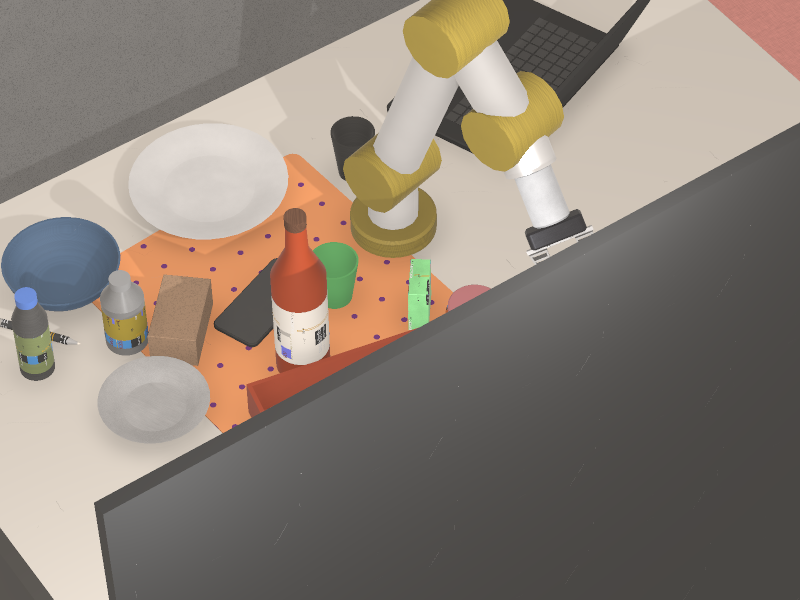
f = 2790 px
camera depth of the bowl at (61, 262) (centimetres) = 403
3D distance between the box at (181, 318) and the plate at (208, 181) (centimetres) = 32
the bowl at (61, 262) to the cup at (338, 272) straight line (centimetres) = 40
